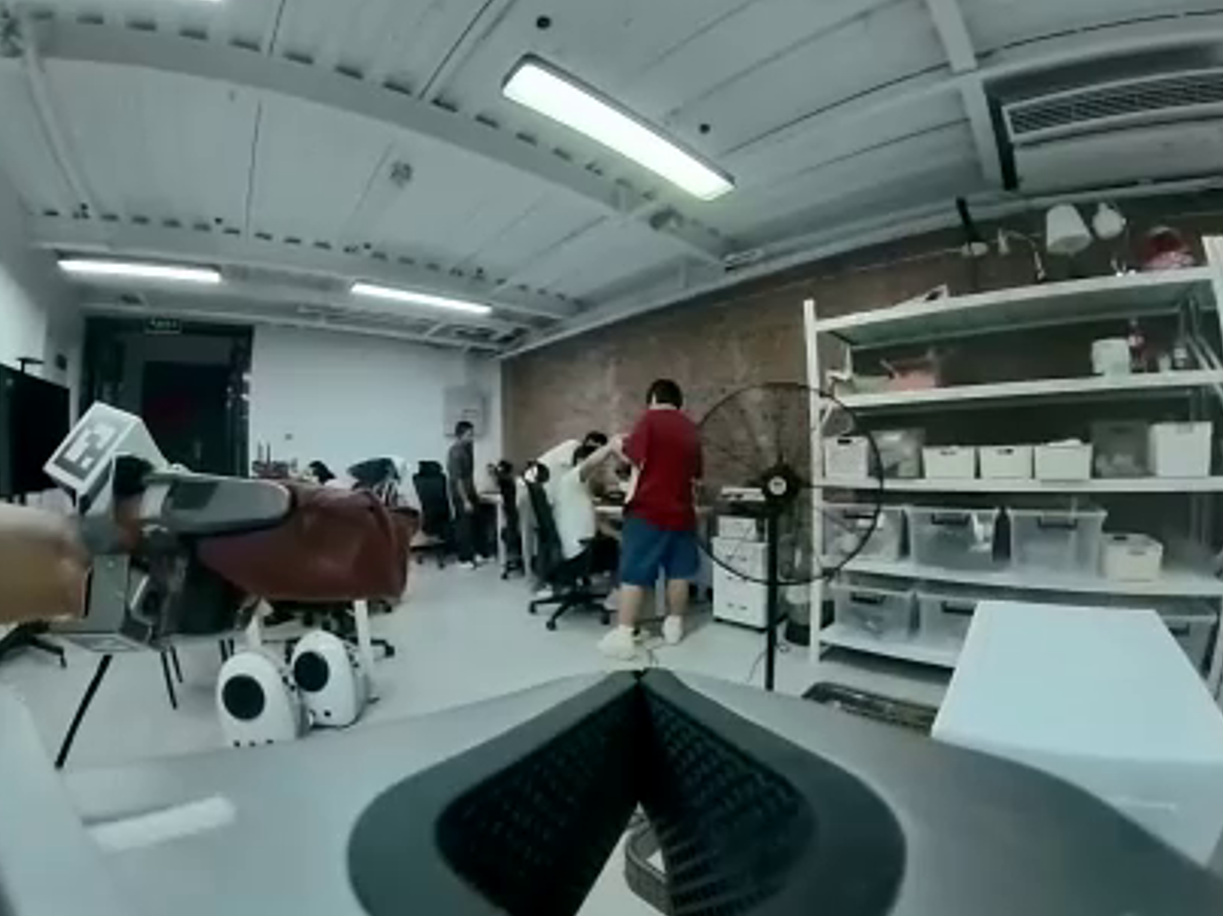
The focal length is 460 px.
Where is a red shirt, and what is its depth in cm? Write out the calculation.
Location: (663, 444)
Edges: (661, 407), (661, 526)
Size in pixels = 526 - 407 = 119 px
True size ≈ 66.3 cm
Distance = focal length · true size / size in pixels = 460 · 66.3 / 119 = 256.3 cm
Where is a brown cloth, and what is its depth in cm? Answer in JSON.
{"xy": [338, 547], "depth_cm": 24.6}
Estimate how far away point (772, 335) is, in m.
3.256
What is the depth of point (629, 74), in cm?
173.2
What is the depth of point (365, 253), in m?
3.262
